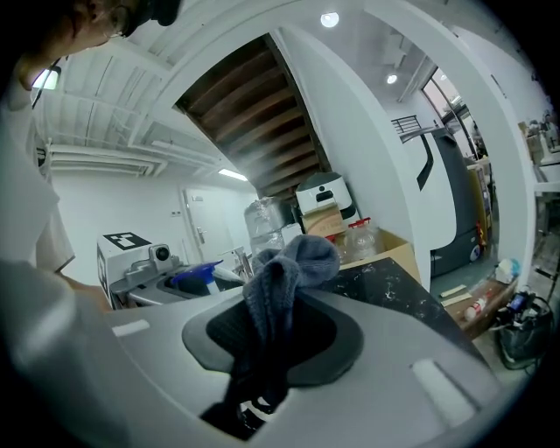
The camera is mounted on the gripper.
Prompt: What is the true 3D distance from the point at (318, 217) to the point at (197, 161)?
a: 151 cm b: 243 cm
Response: b: 243 cm

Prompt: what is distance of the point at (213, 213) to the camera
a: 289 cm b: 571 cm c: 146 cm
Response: a: 289 cm

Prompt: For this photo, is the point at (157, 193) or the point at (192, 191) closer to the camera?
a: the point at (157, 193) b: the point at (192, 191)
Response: a: the point at (157, 193)

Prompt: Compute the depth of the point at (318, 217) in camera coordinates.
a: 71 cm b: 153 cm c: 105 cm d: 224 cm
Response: c: 105 cm

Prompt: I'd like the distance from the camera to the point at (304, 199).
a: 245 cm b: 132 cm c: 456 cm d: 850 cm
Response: b: 132 cm

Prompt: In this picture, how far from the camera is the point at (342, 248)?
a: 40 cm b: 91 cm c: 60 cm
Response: b: 91 cm

